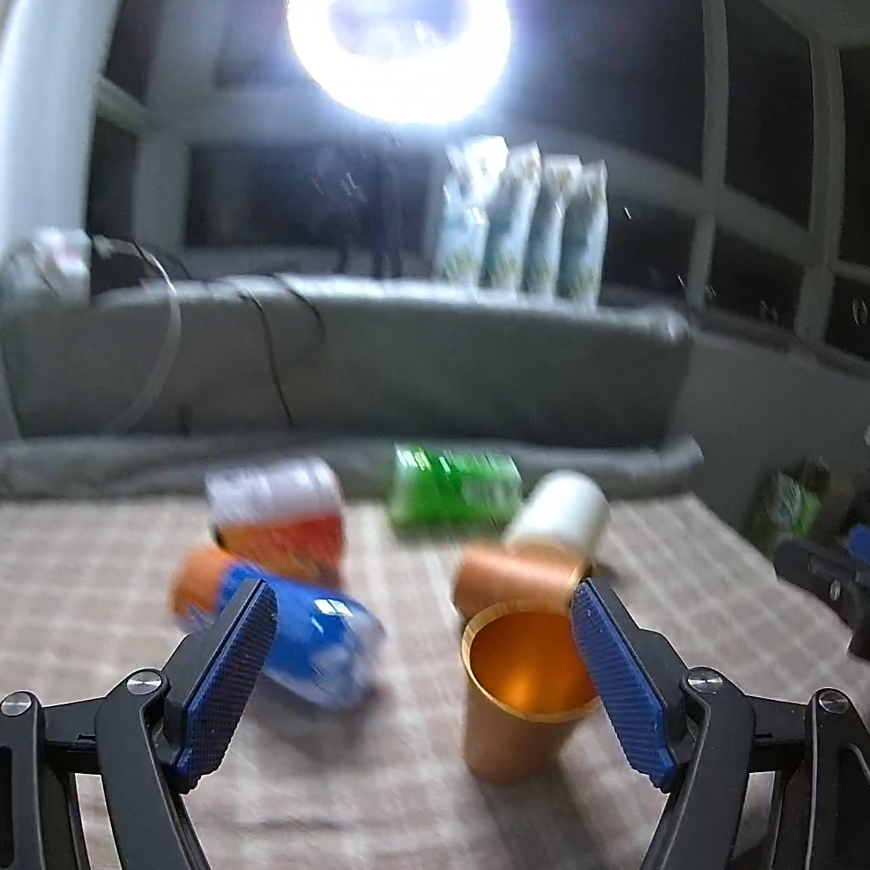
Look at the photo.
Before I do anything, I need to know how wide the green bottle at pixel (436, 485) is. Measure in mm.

From the image, the width of the green bottle at pixel (436, 485) is estimated at 67 millimetres.

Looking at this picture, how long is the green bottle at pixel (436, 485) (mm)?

Based on the photo, the length of the green bottle at pixel (436, 485) is estimated at 119 millimetres.

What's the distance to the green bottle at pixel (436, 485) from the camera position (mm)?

Judging by eye, the green bottle at pixel (436, 485) is 433 millimetres from the camera.

